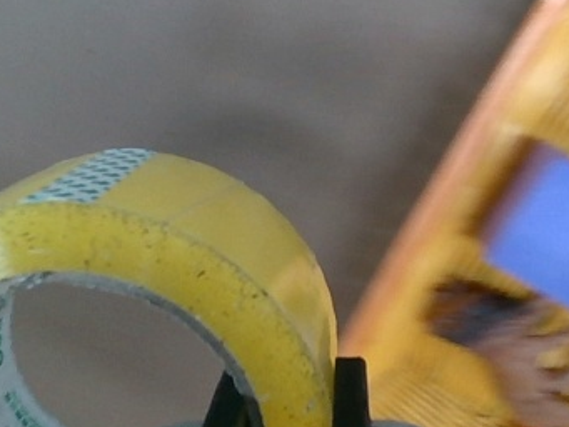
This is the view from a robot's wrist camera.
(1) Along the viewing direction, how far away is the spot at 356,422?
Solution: 13.0 cm
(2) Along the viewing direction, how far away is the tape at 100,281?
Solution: 12.5 cm
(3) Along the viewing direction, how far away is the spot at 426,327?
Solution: 37.7 cm
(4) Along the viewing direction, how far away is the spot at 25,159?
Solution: 45.7 cm
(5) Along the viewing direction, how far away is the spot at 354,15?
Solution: 37.3 cm
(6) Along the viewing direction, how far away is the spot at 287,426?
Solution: 13.5 cm
